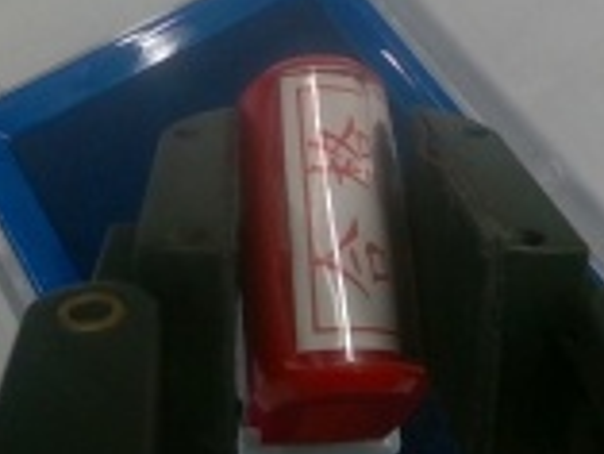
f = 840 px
**Question:** Answer this for the image: the point at (302, 382) closer to the camera than the blue-lined box located at (67, 163)? Write 1 for yes and 0 for no.
**Answer:** 1

**Question:** Using depth, how far is the point at (71, 267) from the blue-lined box located at (67, 163)?
**Answer:** 0.020 m

**Question:** What's the distance between the point at (67, 390) and the point at (594, 117)?
**Answer:** 0.142 m

**Question:** the camera and the point at (117, 140) less than 0.3 m apart? Write 1 for yes and 0 for no.
**Answer:** 1

**Question:** Which is further into the scene, the point at (67, 390) or the point at (594, 117)?
**Answer:** The point at (594, 117)

**Question:** Say the depth of the point at (302, 51).
**Answer:** 0.160 m

**Question:** How far is the point at (117, 140) from the point at (302, 51)?
**Answer:** 0.039 m

**Question:** What's the distance from my viewpoint to the point at (71, 267)?
**Answer:** 0.140 m

